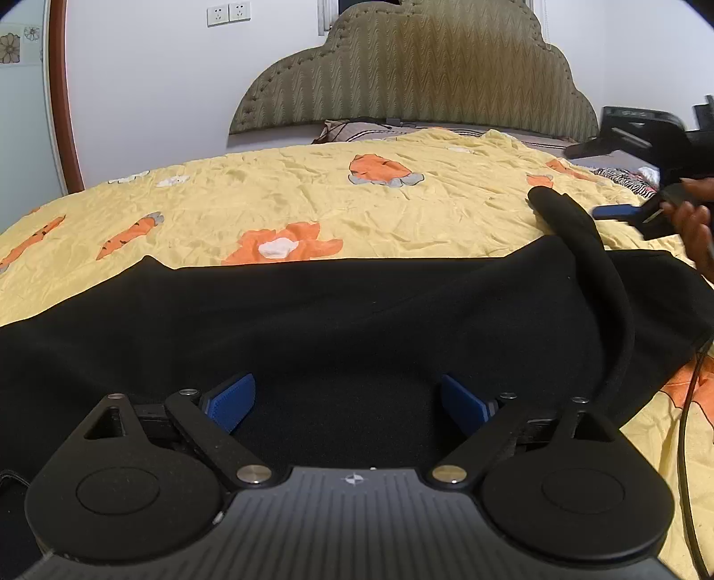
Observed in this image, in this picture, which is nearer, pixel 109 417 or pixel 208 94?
pixel 109 417

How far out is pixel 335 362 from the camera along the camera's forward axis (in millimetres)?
146

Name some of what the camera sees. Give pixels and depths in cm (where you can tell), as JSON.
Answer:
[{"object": "yellow carrot-print bedspread", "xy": [311, 200], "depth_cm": 34.8}, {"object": "black pants", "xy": [358, 320]}]

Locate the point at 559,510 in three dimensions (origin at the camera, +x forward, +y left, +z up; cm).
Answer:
(4.3, -3.8, -3.9)

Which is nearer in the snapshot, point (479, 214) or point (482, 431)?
point (482, 431)

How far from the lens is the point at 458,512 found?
0.159 ft

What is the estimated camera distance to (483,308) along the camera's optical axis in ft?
0.546

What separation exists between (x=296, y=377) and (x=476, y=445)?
0.090 meters

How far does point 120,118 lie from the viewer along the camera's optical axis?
0.960 m

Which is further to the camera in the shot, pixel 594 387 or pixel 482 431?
pixel 594 387

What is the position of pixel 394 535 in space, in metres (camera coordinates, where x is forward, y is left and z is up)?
(0.044, -0.007, -0.038)

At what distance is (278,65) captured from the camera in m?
1.021

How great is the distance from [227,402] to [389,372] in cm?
7.0

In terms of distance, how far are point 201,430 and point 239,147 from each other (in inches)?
53.71

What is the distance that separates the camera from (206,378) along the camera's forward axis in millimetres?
141

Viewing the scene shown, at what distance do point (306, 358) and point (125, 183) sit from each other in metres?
0.636

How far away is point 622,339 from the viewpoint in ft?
0.464

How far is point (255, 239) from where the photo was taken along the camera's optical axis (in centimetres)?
27.3
